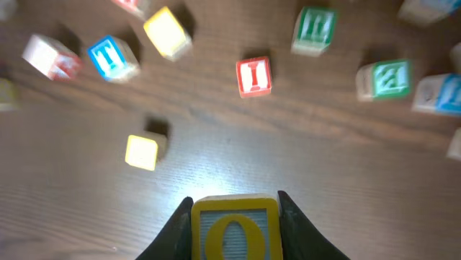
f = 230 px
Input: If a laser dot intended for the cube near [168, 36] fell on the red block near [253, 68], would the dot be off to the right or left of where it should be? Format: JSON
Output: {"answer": "right"}
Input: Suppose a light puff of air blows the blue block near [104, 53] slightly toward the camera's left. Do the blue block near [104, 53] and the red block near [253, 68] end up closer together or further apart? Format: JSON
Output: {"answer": "further apart"}
